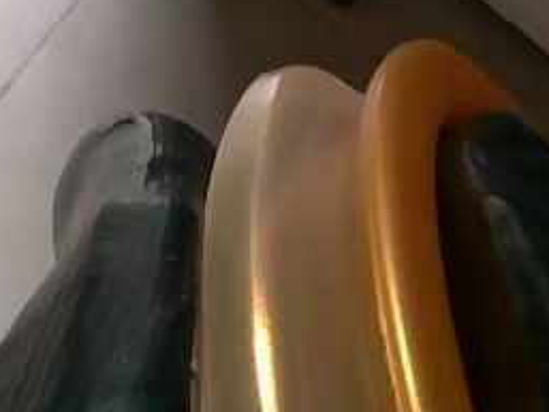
* **pixel 71,67 distance to camera:** 636 millimeters.
* **pixel 417,395 distance from lens:** 64 millimeters.
* **depth of pixel 438,156:** 78 millimeters.
* **the orange-lidded plastic container at 357,336 distance from viewpoint:** 68 millimeters.
* **sensor-to-pixel 541,250 distance:** 66 millimeters.
